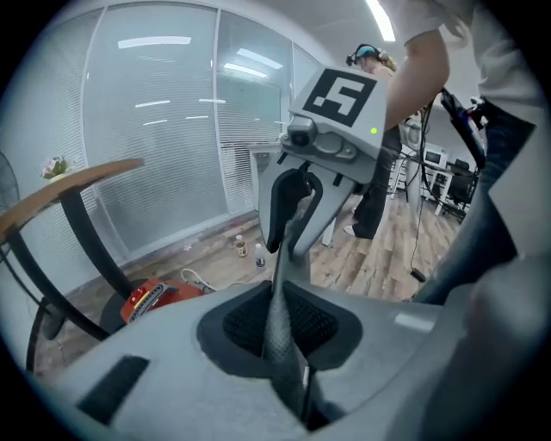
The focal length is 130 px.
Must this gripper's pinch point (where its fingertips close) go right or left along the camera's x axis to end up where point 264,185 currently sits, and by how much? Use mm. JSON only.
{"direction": "left", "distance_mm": 21}

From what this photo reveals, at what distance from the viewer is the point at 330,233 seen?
976 millimetres

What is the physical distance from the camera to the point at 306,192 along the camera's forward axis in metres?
0.186

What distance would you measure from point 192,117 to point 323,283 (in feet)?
5.180

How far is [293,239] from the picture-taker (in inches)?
5.01

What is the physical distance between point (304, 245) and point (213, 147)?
129.2 cm

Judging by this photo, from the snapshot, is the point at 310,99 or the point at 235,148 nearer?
the point at 310,99

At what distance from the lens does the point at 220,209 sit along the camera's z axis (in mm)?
1337

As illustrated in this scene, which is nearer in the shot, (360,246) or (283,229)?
(283,229)

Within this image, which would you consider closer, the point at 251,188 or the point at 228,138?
the point at 228,138

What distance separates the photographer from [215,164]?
1.122 m

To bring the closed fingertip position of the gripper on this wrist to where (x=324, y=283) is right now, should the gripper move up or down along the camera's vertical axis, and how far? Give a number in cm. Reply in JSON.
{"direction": "down", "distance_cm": 34.1}

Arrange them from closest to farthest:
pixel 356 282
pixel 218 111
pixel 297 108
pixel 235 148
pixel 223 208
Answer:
1. pixel 297 108
2. pixel 356 282
3. pixel 218 111
4. pixel 235 148
5. pixel 223 208

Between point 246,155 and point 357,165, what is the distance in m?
1.416

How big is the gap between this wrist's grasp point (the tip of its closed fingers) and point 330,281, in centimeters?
76.0

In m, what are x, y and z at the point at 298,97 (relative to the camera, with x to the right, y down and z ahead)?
(0.023, -0.123, 0.104)

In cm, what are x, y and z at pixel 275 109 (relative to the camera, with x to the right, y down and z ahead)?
(-1.3, -132.5, 132.7)

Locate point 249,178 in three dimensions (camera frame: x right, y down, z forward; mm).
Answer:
(-308, -449, 1441)

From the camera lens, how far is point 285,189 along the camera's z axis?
151mm

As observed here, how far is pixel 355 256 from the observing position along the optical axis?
33.99 inches

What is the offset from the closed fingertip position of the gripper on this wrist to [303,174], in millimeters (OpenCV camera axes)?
(22, -102, 29)

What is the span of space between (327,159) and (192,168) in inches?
48.55

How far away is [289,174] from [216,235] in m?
1.204

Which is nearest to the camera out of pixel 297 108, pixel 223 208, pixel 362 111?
pixel 362 111

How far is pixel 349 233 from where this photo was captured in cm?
109.6

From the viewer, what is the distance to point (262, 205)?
142mm

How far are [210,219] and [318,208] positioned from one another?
1379 mm
